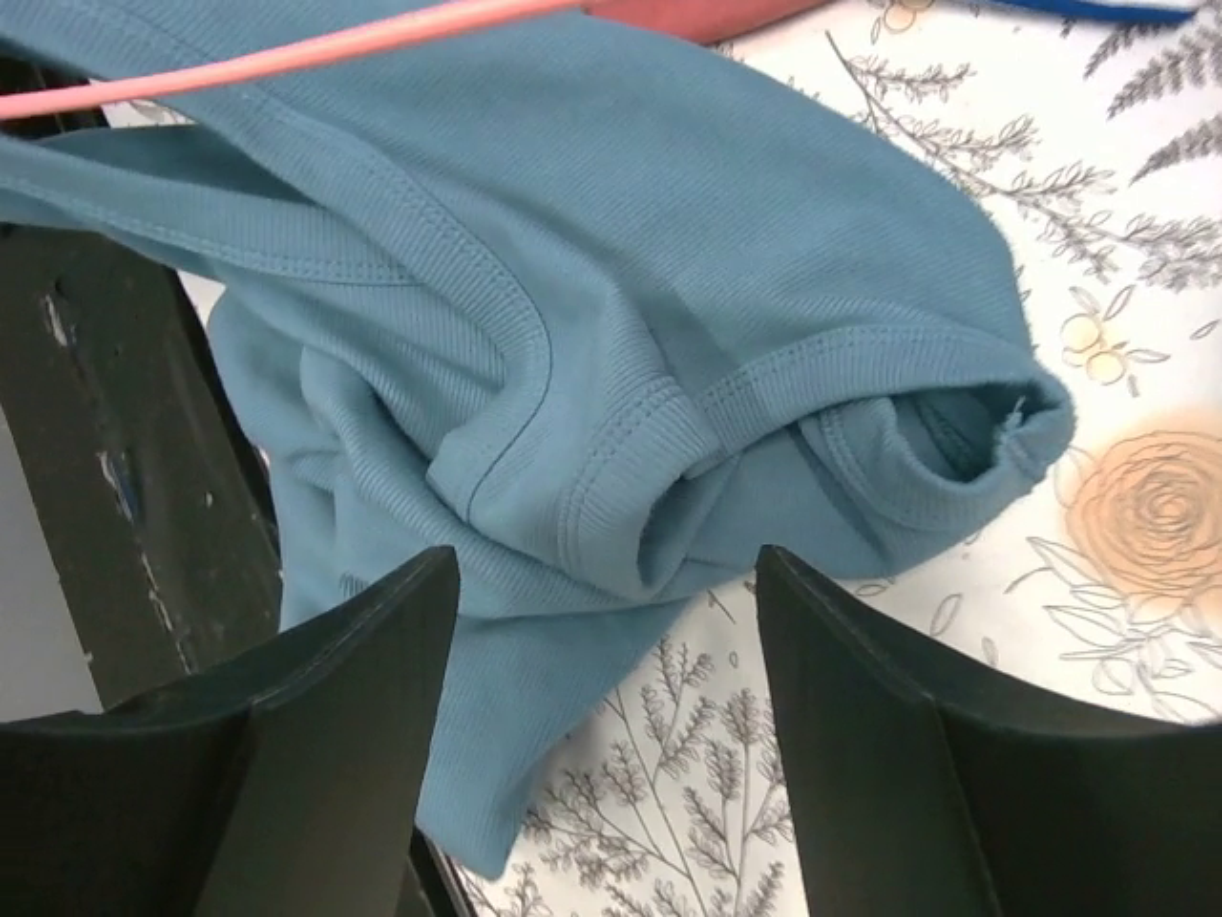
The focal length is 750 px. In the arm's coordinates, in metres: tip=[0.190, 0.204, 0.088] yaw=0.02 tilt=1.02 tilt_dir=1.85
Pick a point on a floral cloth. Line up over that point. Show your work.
Floral cloth: at (1079, 128)
Spot straight below the gripper: (660, 559)
Error right in the picture ≈ 0.099 m
Error up in the picture ≈ 0.108 m
Picture right, in the arm's axes = (cos(yaw), sin(yaw)) = (cos(0.02), sin(0.02)) = (1.000, 0.020)
Picture up, in the arm's axes = (-sin(yaw), cos(yaw)) = (-0.020, 1.000)
Move = error right × picture right + error up × picture up = 0.099 × (1.000, 0.020) + 0.108 × (-0.020, 1.000) = (0.097, 0.110) m
Goal = tip + move = (0.190, 0.204) + (0.097, 0.110) = (0.287, 0.314) m
Distance to move = √(0.097² + 0.110²) = 0.147 m
Lined up before the move (within 0.02 m)? 0.147 ≥ 0.02, so no
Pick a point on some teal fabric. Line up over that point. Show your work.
Teal fabric: at (592, 314)
Spot straight below the gripper: (660, 559)
Error right in the picture ≈ -0.011 m
Error up in the picture ≈ 0.057 m
Picture right, in the arm's axes = (cos(yaw), sin(yaw)) = (cos(0.02), sin(0.02)) = (1.000, 0.020)
Picture up, in the arm's axes = (-sin(yaw), cos(yaw)) = (-0.020, 1.000)
Move = error right × picture right + error up × picture up = -0.011 × (1.000, 0.020) + 0.057 × (-0.020, 1.000) = (-0.012, 0.057) m
Goal = tip + move = (0.190, 0.204) + (-0.012, 0.057) = (0.178, 0.261) m
Distance to move = √((-0.012)² + 0.057²) = 0.058 m
Lined up before the move (within 0.02 m)? 0.058 ≥ 0.02, so no
